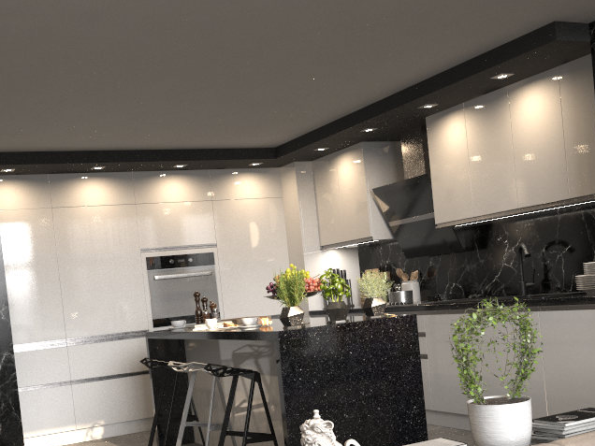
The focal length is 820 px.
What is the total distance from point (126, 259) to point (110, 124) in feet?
5.49

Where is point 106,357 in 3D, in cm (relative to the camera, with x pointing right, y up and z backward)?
(-166, -116, -696)

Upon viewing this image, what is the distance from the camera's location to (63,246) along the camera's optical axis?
691cm

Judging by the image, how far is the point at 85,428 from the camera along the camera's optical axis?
6.81 m

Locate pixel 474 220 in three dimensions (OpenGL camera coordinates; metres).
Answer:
(1.24, 0.01, -5.88)

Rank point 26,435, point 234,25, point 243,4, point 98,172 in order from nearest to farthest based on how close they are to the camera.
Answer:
1. point 243,4
2. point 234,25
3. point 26,435
4. point 98,172

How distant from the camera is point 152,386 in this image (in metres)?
6.16

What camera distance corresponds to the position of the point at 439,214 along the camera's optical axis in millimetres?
6220

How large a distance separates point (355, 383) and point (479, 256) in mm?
2369

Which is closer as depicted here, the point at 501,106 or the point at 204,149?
the point at 501,106

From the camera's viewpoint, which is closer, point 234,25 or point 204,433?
point 234,25

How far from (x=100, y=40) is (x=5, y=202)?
10.3ft

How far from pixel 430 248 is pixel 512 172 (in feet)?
4.43

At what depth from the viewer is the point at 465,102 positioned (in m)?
5.94

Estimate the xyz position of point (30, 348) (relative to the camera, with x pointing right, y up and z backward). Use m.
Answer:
(-2.23, -1.04, -6.66)

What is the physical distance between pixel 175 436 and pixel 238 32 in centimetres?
335

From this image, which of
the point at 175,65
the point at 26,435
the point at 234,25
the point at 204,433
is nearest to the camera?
the point at 234,25

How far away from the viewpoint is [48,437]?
21.8ft

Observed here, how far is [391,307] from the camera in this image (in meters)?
6.47

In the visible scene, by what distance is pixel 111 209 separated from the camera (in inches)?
282

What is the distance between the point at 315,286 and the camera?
4949 mm

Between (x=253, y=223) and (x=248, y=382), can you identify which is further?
(x=253, y=223)

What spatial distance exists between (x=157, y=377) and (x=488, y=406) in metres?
3.89
